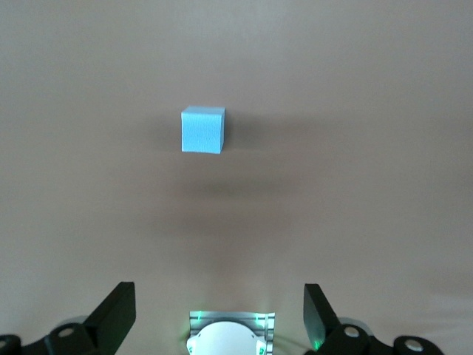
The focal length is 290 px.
Operator: Say the move that gets the fingers lined up with the sky-blue block.
Robot: left: 41 millimeters; up: 123 millimeters
Operator: How far does the hand have to reach forward to get level with the sky-blue block?
Robot: ~250 millimeters
